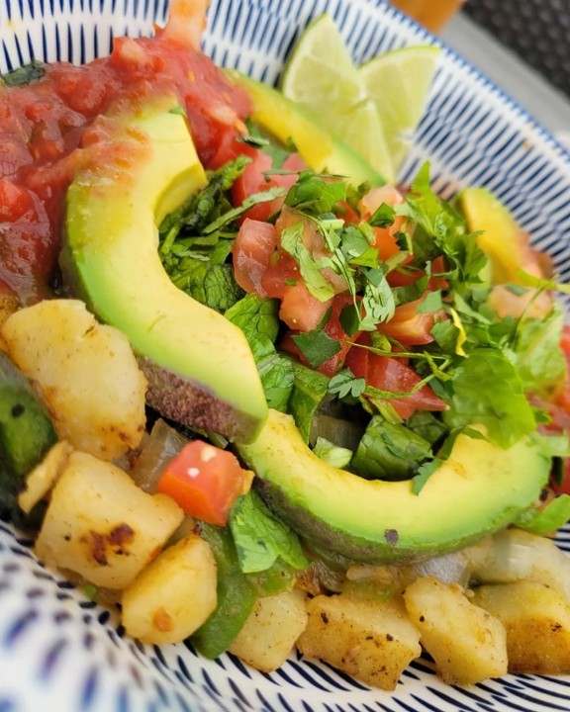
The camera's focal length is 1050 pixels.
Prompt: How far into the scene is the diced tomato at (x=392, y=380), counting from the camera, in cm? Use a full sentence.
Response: The distance from the camera to the diced tomato at (x=392, y=380) is 25.2 centimeters.

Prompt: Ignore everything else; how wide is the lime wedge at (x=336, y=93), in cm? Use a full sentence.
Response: To fit around the lime wedge at (x=336, y=93), the fingers should spread 1.9 centimeters.

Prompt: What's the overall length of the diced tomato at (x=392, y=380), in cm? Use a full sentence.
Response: The physical length of the diced tomato at (x=392, y=380) comes to roughly 2.7 centimeters.

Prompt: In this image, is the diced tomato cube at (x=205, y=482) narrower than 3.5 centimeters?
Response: Yes

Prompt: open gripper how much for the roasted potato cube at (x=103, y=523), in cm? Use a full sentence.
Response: The true width of the roasted potato cube at (x=103, y=523) is 2.3 centimeters.

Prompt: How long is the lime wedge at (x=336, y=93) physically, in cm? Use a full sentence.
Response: The actual length of the lime wedge at (x=336, y=93) is close to 5.0 centimeters.

